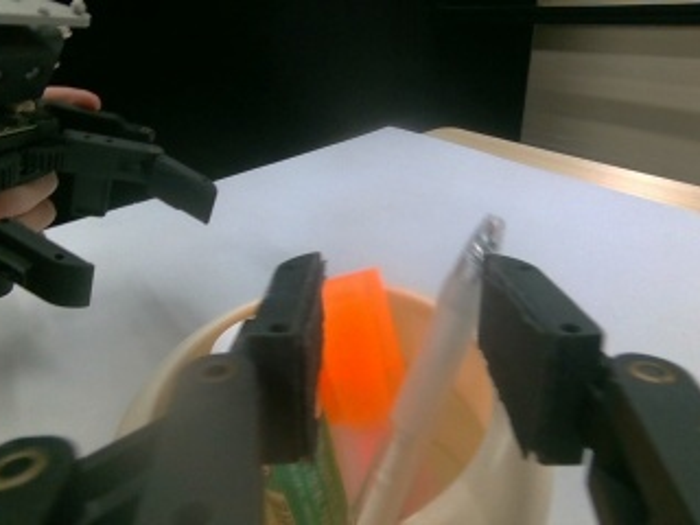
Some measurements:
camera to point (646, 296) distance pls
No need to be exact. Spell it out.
twenty-seven centimetres
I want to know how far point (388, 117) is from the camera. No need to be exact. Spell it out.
one hundred ten centimetres
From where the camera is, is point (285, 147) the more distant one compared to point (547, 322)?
yep
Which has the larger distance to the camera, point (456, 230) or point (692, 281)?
point (456, 230)
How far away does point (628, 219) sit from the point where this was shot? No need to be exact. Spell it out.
thirty-five centimetres
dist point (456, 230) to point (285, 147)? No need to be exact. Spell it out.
sixty-six centimetres
